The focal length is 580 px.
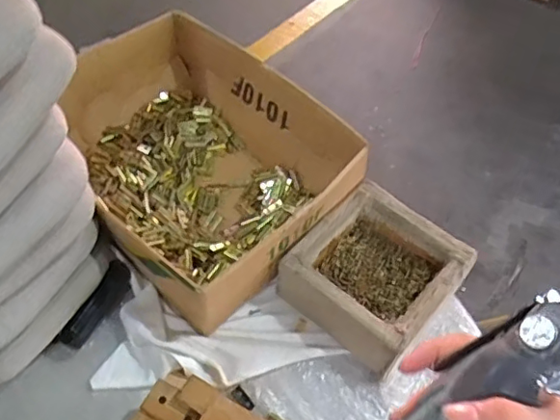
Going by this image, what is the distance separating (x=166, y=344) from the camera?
0.626m

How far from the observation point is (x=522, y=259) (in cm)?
170.9

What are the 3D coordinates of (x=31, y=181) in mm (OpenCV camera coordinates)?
(-219, -25, 509)

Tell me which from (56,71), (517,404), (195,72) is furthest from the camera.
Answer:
(195,72)

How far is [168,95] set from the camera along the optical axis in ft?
2.983

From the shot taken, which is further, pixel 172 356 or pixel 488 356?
pixel 172 356

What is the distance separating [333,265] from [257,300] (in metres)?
0.102

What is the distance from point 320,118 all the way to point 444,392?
452 mm

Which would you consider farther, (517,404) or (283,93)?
(283,93)

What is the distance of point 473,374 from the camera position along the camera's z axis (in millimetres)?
361

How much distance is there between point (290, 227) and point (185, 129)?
12.14 inches

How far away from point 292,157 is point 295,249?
18.3 cm

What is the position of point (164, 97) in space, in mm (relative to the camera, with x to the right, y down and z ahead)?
(-181, -176, 905)

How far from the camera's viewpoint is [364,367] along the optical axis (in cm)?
65.0

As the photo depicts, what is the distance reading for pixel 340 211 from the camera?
2.289 ft

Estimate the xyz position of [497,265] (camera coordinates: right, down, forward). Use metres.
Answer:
(0.623, 0.159, 1.657)

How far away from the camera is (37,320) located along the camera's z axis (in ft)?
2.024

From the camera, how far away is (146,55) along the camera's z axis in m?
0.873

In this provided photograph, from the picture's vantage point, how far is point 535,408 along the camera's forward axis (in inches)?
13.28

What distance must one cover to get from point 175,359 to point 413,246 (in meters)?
0.311

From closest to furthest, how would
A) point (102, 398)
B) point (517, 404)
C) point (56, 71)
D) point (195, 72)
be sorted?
point (517, 404), point (56, 71), point (102, 398), point (195, 72)

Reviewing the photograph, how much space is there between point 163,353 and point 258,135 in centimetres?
35.2

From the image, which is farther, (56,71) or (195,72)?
(195,72)
